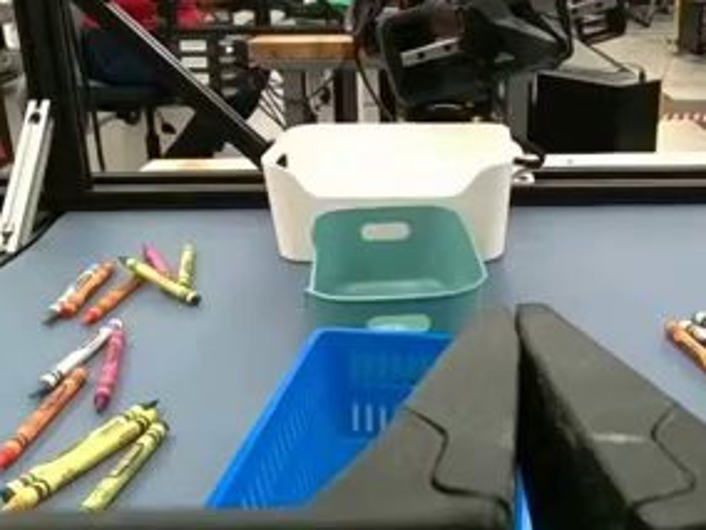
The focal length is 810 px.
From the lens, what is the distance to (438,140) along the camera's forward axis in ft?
2.254

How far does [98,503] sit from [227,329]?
7.01 inches

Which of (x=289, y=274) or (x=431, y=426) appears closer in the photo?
(x=431, y=426)

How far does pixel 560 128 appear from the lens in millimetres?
2805

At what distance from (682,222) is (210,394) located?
1.450ft

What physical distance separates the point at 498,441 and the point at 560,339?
0.080 ft

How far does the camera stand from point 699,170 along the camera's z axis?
776 millimetres

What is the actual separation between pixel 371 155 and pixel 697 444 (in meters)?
0.631

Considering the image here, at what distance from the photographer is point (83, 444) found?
0.413 m

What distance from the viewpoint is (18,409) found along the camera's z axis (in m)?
0.466

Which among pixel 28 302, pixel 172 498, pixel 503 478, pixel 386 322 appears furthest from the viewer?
pixel 28 302

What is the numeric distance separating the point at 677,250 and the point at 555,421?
1.960ft

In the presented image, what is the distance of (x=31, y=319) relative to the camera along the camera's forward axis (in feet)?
1.887

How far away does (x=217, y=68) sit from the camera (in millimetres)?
2233

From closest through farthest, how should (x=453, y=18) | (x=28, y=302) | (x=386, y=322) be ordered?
1. (x=386, y=322)
2. (x=453, y=18)
3. (x=28, y=302)

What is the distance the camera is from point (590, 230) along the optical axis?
0.678 metres

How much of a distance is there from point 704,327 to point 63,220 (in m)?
0.562

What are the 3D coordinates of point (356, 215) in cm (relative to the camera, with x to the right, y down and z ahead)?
(0.4, -3.6, 57.2)

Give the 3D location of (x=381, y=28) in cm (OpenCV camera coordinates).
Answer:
(2.0, -16.3, 54.8)

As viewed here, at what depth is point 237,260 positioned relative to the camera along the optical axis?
0.657 meters

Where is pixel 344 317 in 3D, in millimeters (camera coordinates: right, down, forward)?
(-4, 28, 440)

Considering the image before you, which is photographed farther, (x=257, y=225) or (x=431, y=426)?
(x=257, y=225)
